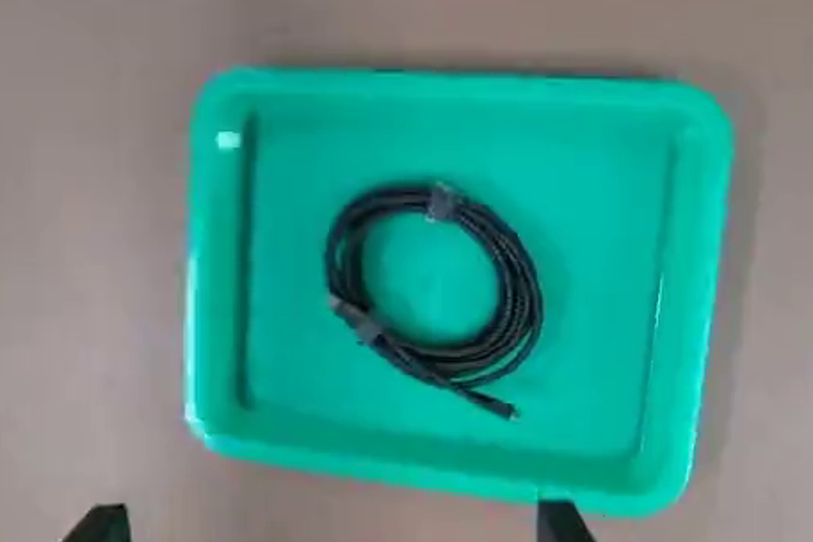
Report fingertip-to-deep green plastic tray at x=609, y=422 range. ~13.2 inches
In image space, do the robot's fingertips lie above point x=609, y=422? no
